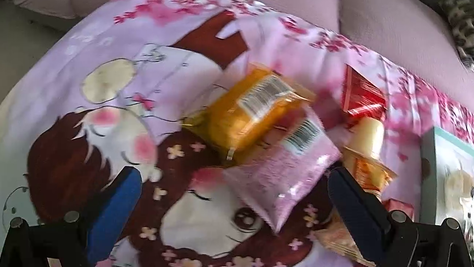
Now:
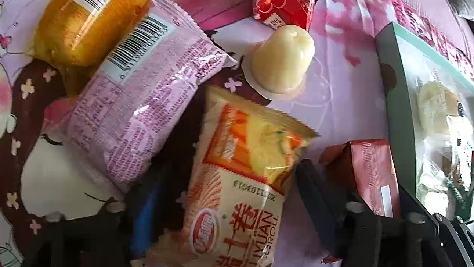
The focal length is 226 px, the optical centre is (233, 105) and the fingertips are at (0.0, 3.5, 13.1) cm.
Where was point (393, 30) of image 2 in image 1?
[434, 134]
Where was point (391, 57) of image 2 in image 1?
[429, 154]
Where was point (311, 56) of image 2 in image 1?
[377, 155]
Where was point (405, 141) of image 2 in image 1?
[430, 216]
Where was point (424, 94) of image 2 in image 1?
[450, 179]
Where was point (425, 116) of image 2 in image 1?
[447, 197]
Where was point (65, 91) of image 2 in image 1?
[220, 162]
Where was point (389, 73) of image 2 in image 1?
[426, 166]
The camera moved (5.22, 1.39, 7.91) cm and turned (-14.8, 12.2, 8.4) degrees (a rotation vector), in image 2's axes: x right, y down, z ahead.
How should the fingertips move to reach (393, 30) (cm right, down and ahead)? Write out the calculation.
Match in image 1: (434, 134)
Lens distortion: too large to triangulate
Depth by eye ≈ 16.0 cm
Right of the camera ≈ 14.7 cm
Down from the camera ≈ -6.8 cm
Offset = (right, down, depth) − fingertips = (14.7, -6.8, 16.0) − (0.0, 3.5, 13.1) = (14.7, -10.3, 2.9) cm
If I closed now, would that point be between the fingertips? no
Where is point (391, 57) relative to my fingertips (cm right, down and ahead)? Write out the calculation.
Match in image 1: (429, 154)
Lens distortion: too large to triangulate
Depth by eye ≈ 16.1 cm
Right of the camera ≈ 14.0 cm
Down from the camera ≈ -4.2 cm
Offset = (right, down, depth) − fingertips = (14.0, -4.2, 16.1) − (0.0, 3.5, 13.1) = (14.0, -7.7, 3.0) cm
If I closed now, would that point be between the fingertips? no
